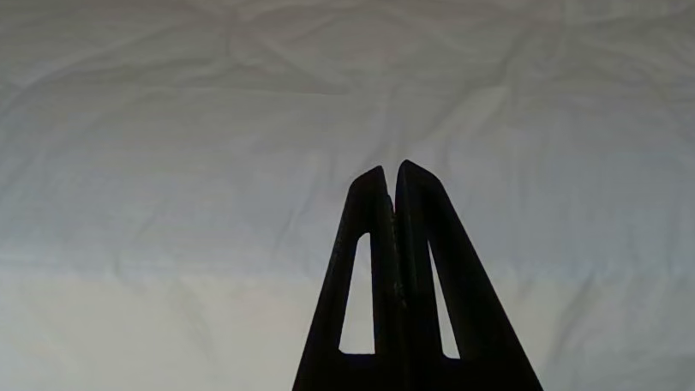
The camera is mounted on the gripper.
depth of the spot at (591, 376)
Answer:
~35.8 centimetres.
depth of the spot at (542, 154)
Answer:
~37.5 centimetres.
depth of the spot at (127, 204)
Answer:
~36.7 centimetres.
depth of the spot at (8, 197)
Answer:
~37.5 centimetres.
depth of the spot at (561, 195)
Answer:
~35.8 centimetres.
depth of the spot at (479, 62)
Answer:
~45.6 centimetres.
